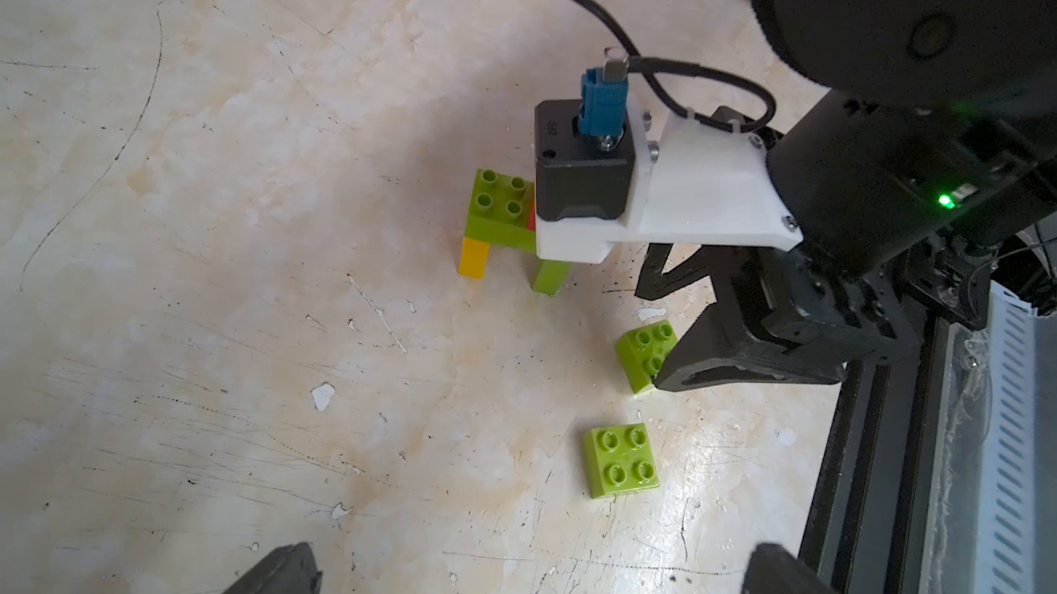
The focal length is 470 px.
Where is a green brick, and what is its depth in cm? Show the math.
Location: (621, 463)
Edge pixels: (586, 464), (652, 453)
Span in the image = √((652 − 586)² + (464 − 453)²) = 67 px
Actual span ≈ 3.5 cm
Distance from the camera = focal length × actual span ÷ span in the image = 470 × 3.5 ÷ 67 = 24.6 cm
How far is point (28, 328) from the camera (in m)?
0.230
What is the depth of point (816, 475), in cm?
28.3
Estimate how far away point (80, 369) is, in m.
0.227
